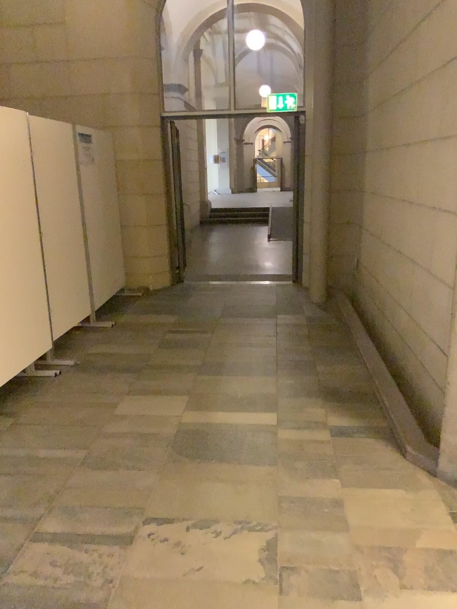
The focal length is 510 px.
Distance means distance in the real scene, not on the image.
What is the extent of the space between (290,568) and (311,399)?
1.49 metres

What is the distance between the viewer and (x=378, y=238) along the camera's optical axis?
4.63 metres

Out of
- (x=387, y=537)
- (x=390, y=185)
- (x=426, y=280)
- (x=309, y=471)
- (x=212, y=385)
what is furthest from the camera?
(x=390, y=185)

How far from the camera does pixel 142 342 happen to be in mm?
4496

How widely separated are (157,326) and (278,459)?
251 cm

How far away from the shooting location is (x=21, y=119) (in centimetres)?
348

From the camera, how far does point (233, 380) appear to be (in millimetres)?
3686

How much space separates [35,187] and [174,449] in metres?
2.27

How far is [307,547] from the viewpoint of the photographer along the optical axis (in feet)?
6.72

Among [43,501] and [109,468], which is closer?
[43,501]

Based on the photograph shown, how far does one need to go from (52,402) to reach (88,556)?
1535 millimetres

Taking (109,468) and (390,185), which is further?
(390,185)

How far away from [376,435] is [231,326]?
7.28 ft

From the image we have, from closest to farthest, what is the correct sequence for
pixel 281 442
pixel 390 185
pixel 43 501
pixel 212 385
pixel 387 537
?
pixel 387 537 → pixel 43 501 → pixel 281 442 → pixel 212 385 → pixel 390 185

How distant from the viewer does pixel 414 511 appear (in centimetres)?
224

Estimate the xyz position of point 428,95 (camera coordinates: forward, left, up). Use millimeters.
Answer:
(3156, -1253, 1264)

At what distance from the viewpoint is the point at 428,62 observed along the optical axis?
3.12m

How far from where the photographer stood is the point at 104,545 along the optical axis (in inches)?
82.0

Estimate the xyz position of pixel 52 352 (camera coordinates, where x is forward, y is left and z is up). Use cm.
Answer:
(424, 147, -46)

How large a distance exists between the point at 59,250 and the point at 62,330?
0.70 m

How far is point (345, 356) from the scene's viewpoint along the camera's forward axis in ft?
13.5

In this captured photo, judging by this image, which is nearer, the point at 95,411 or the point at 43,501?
the point at 43,501

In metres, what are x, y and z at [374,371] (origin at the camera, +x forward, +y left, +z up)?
(3.74, -1.08, -0.54)
